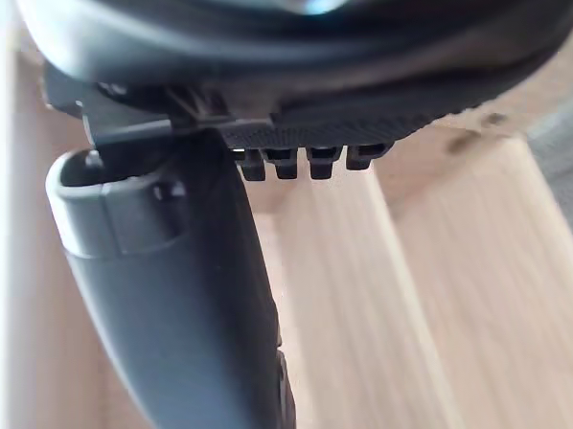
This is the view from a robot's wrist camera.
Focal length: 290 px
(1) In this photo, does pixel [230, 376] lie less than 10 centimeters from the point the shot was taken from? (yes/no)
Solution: Yes
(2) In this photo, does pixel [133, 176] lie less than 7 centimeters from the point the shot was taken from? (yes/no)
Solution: Yes
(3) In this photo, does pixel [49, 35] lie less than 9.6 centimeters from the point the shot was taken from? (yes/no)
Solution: Yes
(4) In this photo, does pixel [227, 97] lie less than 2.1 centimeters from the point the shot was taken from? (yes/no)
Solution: No
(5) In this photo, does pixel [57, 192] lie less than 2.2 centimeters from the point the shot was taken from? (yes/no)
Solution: No
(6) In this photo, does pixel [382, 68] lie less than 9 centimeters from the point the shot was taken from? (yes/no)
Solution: Yes
